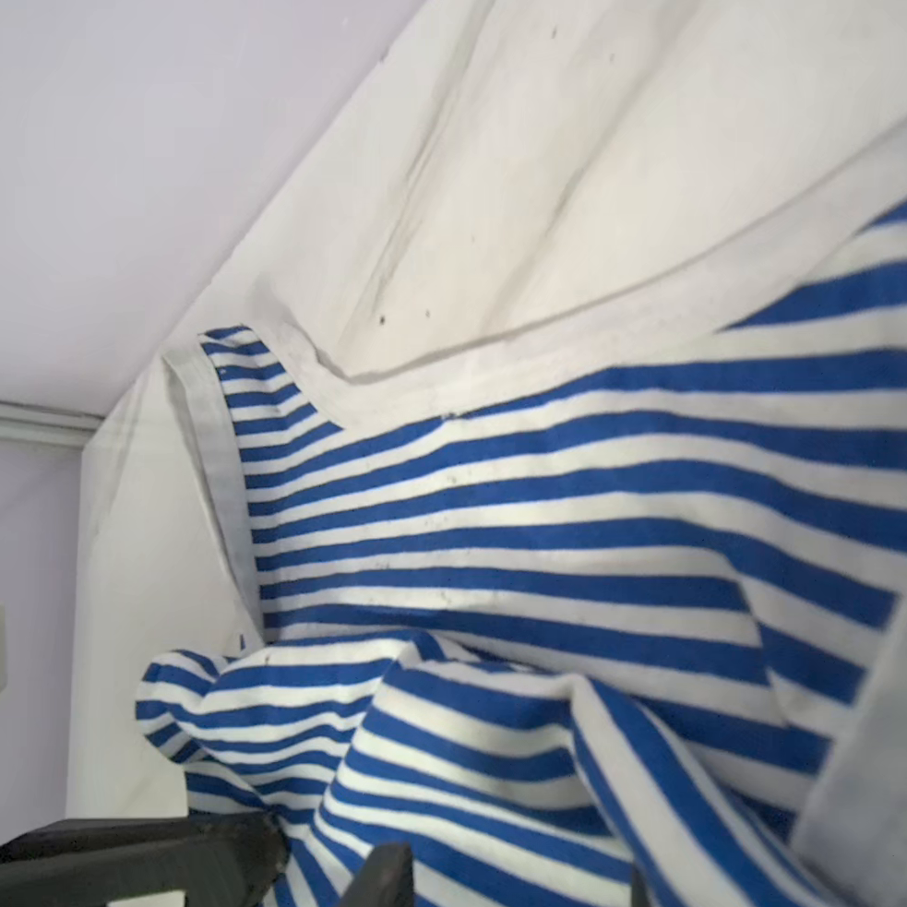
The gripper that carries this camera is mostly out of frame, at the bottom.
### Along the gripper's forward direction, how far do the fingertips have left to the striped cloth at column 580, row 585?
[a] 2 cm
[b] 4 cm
[b] 4 cm

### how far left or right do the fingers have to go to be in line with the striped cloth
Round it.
Right 1 cm.

